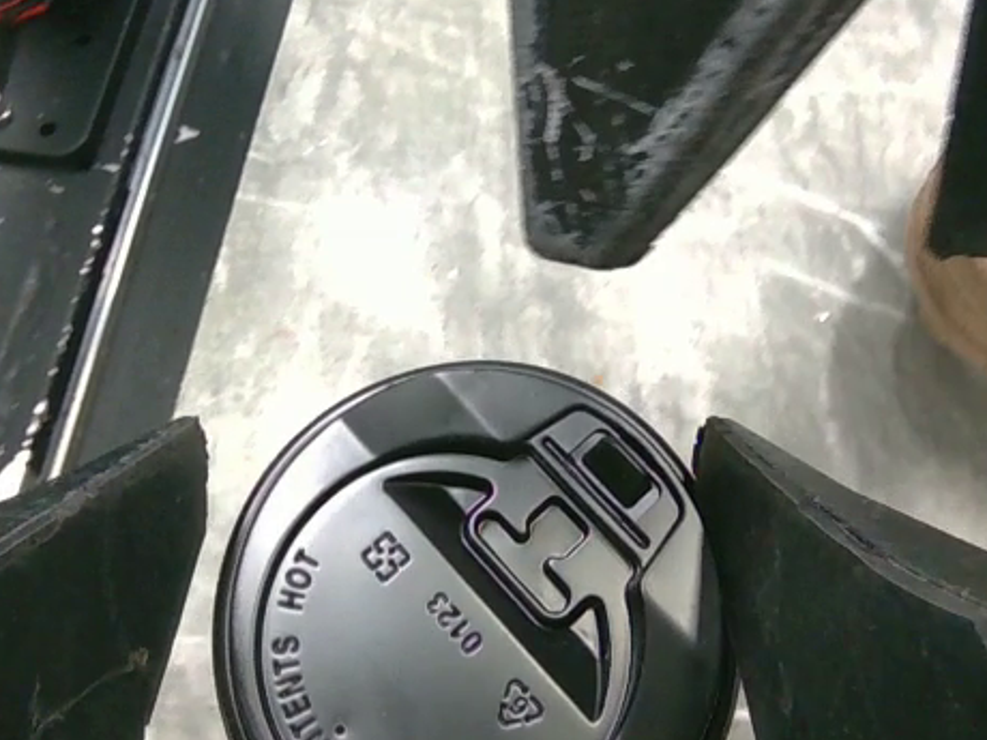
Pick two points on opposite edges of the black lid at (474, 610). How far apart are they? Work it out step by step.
Physical size: about 7.8 cm
Opposite edges: (217, 610), (717, 610)
Size in pixels = 717 - 217 = 500 px
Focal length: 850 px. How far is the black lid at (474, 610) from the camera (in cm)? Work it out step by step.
Distance from the camera = focal length * physical size / size in pixels = 850 * 7.8 / 500 = 13.3 cm
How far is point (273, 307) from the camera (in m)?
0.283
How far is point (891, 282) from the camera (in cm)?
28.2
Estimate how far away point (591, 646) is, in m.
0.125
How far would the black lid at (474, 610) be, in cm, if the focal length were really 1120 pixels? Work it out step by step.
Distance from the camera = focal length * physical size / size in pixels = 1120 * 7.8 / 500 = 17.5 cm
